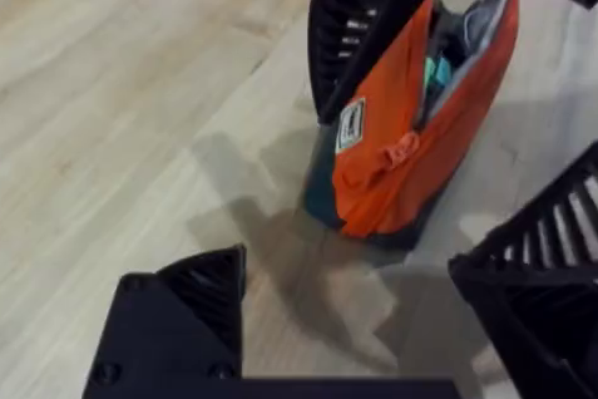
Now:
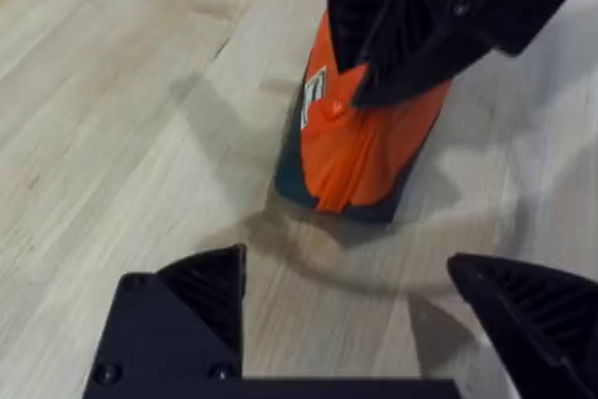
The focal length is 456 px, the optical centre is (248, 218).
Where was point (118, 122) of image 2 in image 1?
[154, 120]
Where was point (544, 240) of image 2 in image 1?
hidden
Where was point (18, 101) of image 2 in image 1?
[57, 87]
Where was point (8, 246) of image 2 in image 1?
[34, 225]
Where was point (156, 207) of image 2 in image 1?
[184, 205]
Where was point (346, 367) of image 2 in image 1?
hidden
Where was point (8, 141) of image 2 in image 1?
[43, 124]
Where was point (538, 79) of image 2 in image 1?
[557, 132]
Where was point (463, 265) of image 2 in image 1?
on the gripper
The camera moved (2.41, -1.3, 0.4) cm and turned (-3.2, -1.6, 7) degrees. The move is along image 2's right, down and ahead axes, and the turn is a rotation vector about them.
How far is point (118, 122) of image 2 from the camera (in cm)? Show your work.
Match in image 1: (154, 120)
Lens distortion: small
With the camera's turn undone = (154, 120) rotated by (3.2, 1.6, -7) degrees = (153, 105)
Parallax in x = 153 − 118 = 35 px
Pixels from centre = 153 − 248 = -95 px
Depth = (focal length × move right − pixels from centre × move ahead) / parallax = (456 × 2.41 − (-95) × 0.4) / 35 = (1098.96 − (-38)) / 35 = 1136.96 / 35 = 32.5 cm
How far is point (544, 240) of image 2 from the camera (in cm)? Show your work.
Match in image 1: hidden, so can't triangulate
Depth by eye ≈ 27.9 cm
